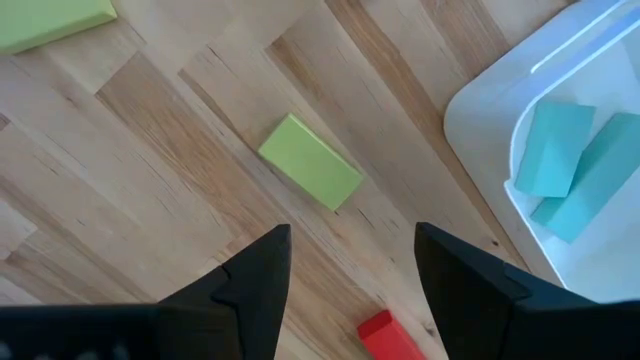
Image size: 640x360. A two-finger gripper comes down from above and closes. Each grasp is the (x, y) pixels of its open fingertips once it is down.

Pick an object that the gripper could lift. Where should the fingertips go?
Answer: [[284, 190], [338, 129]]

